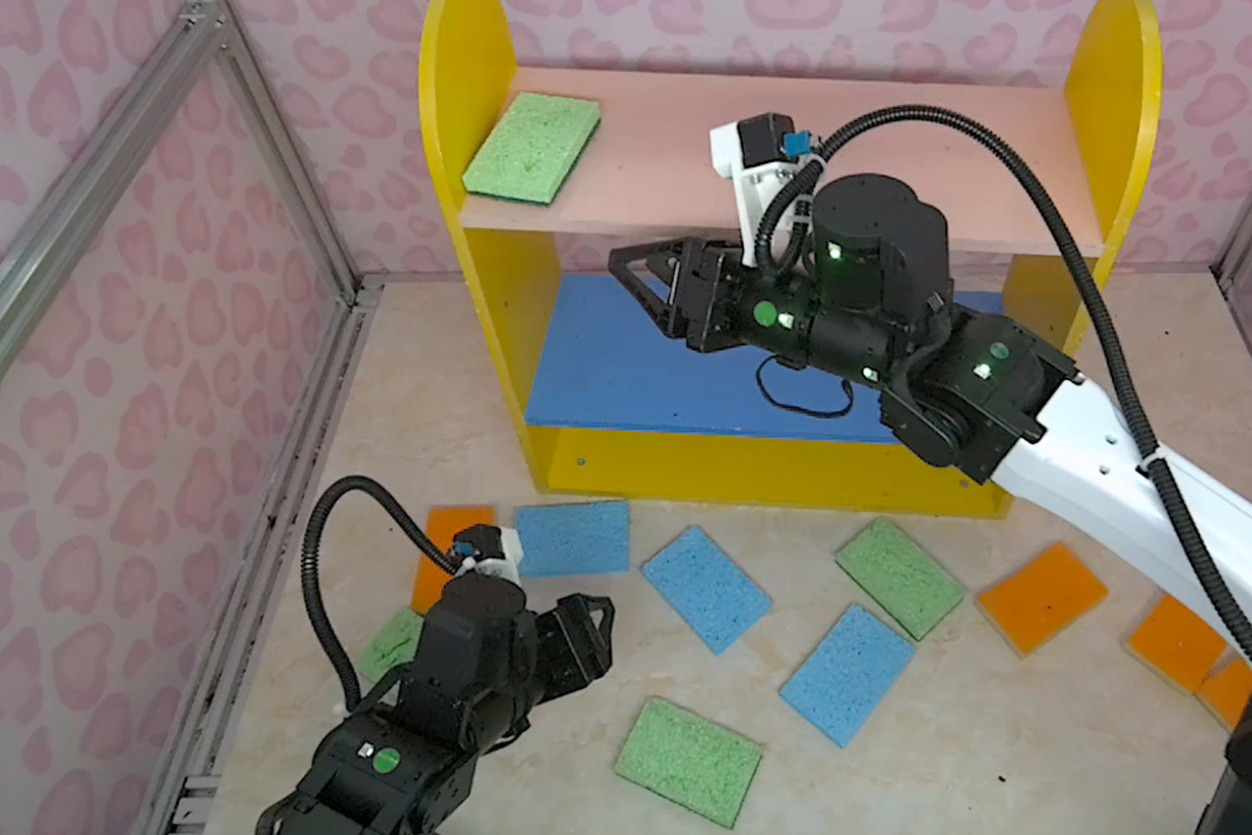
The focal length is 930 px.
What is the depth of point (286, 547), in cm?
100.4
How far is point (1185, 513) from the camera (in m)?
0.461
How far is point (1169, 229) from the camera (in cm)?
121.9
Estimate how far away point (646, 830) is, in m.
0.807
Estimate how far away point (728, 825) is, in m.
0.801
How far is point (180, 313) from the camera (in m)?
0.938
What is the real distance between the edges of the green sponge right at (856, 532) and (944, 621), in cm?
12.2
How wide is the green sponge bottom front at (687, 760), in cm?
7.4
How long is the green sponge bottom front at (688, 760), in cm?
12.2
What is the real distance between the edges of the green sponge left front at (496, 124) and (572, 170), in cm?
8.2
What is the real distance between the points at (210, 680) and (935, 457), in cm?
82.5
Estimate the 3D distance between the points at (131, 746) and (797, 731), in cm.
61.4
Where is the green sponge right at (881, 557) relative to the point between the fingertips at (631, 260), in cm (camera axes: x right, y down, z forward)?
22.0, 27.3, 31.0
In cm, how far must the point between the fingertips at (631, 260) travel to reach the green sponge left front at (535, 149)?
15.7
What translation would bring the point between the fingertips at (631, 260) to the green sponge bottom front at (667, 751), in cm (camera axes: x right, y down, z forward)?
1.0, 42.1, 19.2
